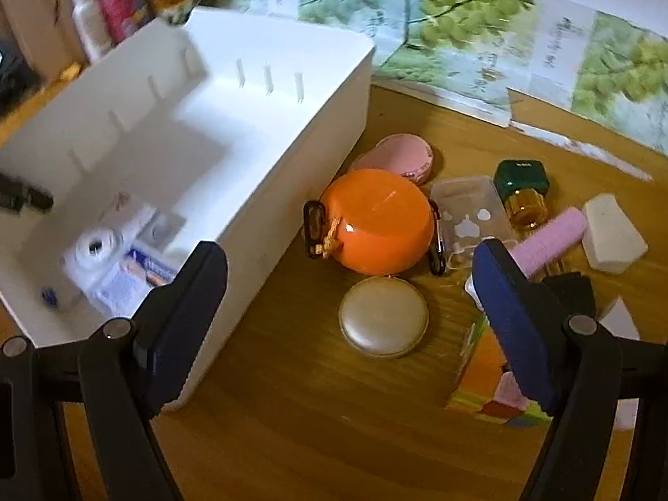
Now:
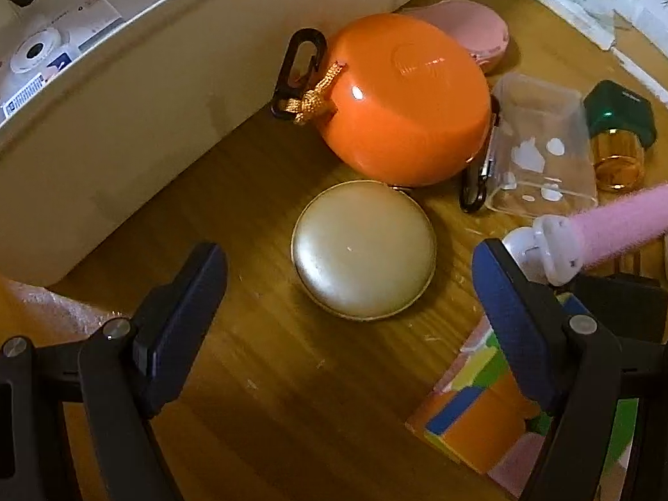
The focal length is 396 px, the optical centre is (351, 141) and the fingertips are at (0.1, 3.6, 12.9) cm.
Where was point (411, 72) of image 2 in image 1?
[378, 207]
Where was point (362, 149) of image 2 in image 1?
[364, 261]
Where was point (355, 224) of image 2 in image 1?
[374, 304]
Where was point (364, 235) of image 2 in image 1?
[381, 308]
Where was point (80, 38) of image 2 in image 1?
[131, 231]
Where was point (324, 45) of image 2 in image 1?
[324, 208]
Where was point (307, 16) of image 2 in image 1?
[300, 191]
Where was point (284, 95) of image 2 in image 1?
[311, 244]
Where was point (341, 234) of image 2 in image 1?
[367, 312]
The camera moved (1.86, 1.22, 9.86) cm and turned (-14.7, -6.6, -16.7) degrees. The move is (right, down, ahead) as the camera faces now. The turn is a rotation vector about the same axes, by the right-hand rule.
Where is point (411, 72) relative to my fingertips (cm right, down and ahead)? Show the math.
In image 1: (378, 207)
Lens distortion: small
Without the rotation = (378, 207) rotated by (14.7, 6.6, 16.7) degrees = (418, 118)
Shift in y = 118 - 72 = 46 px
Pixels from centre = 118 - 141 = -23 px
Depth = (focal length * move down - pixels from centre * move ahead) / shift = (396 * 1.22 - (-23) * 9.86) / 46 = (483.12 - (-226.78)) / 46 = 709.9 / 46 = 15.4 cm
Right of the camera = (x - centre x) * depth / focal length = (411 - 351) * 15.4 / 396 = 2.3 cm
Down from the camera = (y - centre y) * depth / focal length = (72 - 141) * 15.4 / 396 = -2.7 cm
Offset = (right, down, depth) - fingertips = (2.3, -2.7, 15.4) - (0.1, 3.6, 12.9) = (2.2, -6.3, 2.5) cm
Between the fingers? no
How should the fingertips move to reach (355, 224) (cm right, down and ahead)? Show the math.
In image 1: (374, 304)
Lens distortion: too large to triangulate
Depth by eye: about 14.7 cm
Right of the camera = (x - centre x) * depth / focal length = (355 - 351) * 14.7 / 396 = 0.1 cm
Down from the camera = (y - centre y) * depth / focal length = (224 - 141) * 14.7 / 396 = 3.1 cm
Offset = (right, down, depth) - fingertips = (0.1, 3.1, 14.7) - (0.1, 3.6, 12.9) = (0.0, -0.5, 1.8) cm
Between the fingers? no
